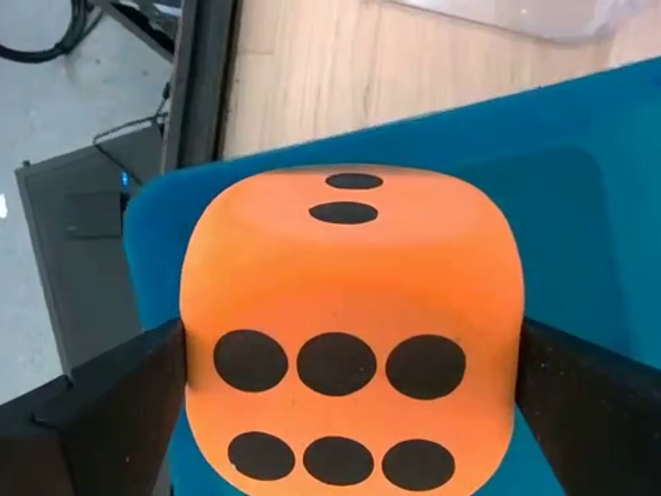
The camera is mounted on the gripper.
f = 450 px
how much farther the surface at x=165, y=77 is than the surface at x=540, y=79 - 35.2 inches
how much farther the surface at x=559, y=170 is than the surface at x=309, y=155 - 1.2 inches
how much farther the surface at x=87, y=239 is than the surface at x=634, y=84 - 18.2 inches
viewer distance to the surface at x=576, y=460 - 3.3 inches
